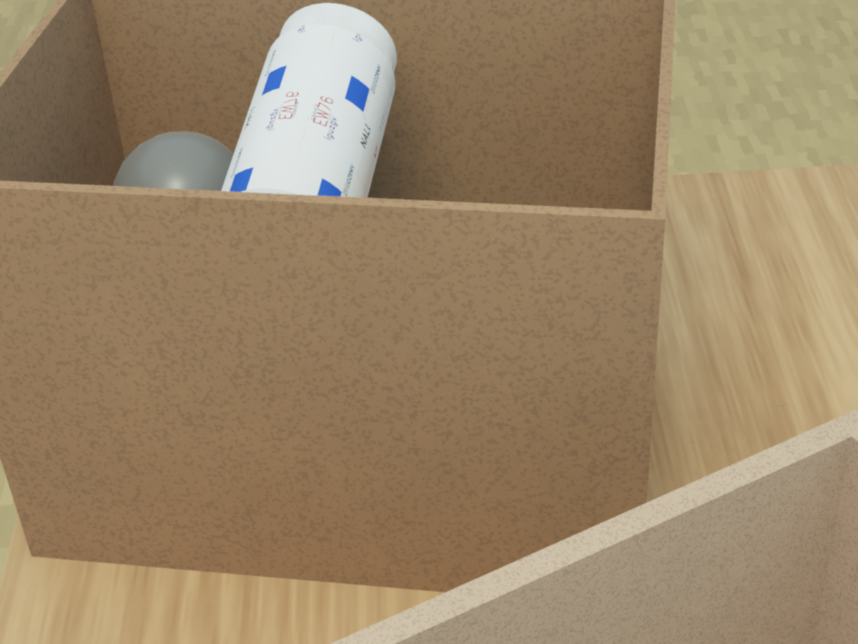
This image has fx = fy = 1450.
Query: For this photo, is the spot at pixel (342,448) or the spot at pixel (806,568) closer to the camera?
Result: It looks like the spot at pixel (806,568) is nearer.
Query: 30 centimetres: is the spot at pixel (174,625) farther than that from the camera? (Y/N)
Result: Y
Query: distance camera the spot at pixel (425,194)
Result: I'd estimate 78.7 centimetres.
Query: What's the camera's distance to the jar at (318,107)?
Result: The camera is 63.1 centimetres from the jar at (318,107).
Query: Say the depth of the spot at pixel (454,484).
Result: Depth: 64.6 centimetres.
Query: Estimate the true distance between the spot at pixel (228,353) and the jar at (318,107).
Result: Looks like 11.4 centimetres.
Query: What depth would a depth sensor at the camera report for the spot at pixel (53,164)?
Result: Approximately 70.8 centimetres.
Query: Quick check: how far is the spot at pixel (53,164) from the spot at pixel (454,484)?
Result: About 25.3 centimetres apart.
